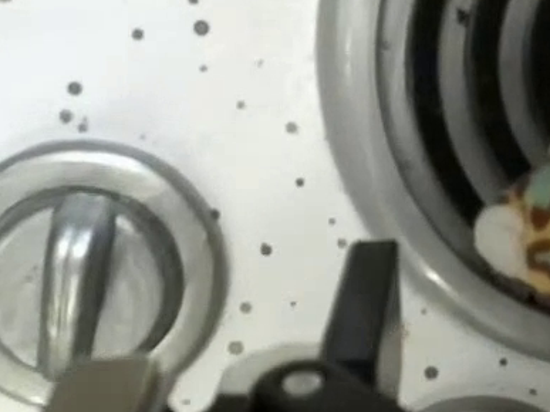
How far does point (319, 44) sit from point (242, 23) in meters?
0.016

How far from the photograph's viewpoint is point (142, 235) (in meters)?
0.216

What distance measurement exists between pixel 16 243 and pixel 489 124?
0.307ft

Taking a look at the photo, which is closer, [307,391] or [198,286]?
[307,391]

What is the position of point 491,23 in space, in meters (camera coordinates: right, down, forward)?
(0.041, -0.036, 0.198)

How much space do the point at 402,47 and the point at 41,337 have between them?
0.291 ft

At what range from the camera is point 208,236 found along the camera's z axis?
217mm

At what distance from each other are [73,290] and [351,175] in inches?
2.24

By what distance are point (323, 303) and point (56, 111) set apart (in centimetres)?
6.5

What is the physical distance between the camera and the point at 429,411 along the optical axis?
0.116m

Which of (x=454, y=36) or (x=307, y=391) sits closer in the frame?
(x=307, y=391)

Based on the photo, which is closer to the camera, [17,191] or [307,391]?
[307,391]

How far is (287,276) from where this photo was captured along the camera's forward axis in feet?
0.729

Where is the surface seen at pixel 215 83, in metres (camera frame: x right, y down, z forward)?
(-0.011, -0.025, 0.215)

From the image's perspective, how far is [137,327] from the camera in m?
0.219

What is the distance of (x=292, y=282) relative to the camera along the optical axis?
22.2 centimetres

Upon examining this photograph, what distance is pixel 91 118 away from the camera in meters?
0.217

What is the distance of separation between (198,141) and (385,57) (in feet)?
0.136

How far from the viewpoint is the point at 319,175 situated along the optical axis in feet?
0.715

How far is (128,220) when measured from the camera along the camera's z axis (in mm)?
216

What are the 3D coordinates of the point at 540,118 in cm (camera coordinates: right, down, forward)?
(5.2, -1.7, 20.3)
